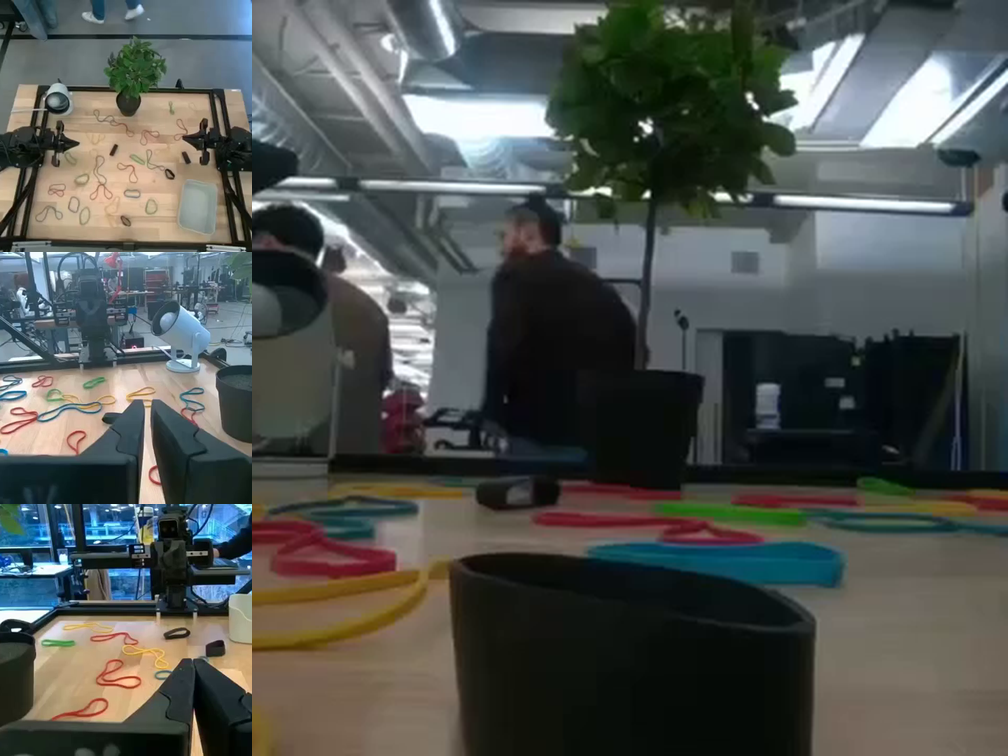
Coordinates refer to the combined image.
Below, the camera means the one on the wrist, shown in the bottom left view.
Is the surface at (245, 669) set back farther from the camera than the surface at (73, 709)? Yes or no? yes
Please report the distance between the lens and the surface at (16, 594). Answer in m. around 3.77 m
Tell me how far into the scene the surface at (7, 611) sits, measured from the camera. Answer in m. around 3.81 m
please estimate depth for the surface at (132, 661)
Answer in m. around 0.51 m
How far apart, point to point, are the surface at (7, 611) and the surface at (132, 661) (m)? around 3.71 m
